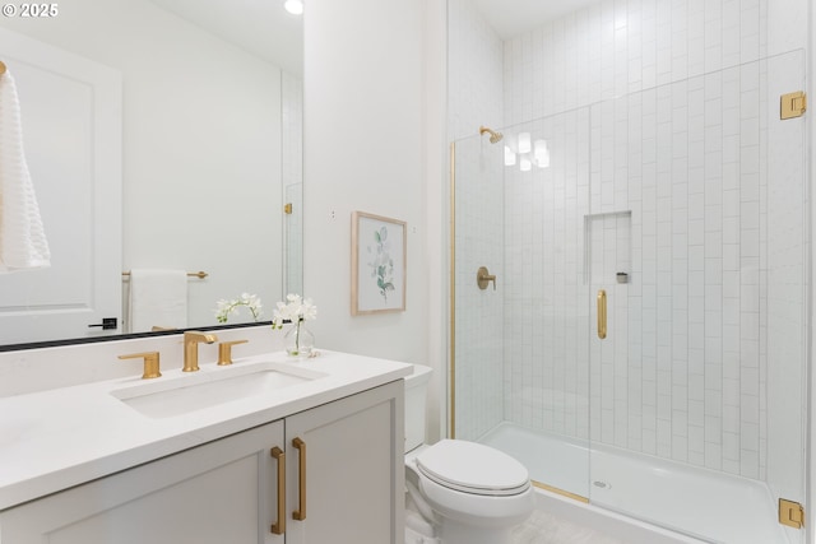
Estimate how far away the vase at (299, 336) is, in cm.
135.0
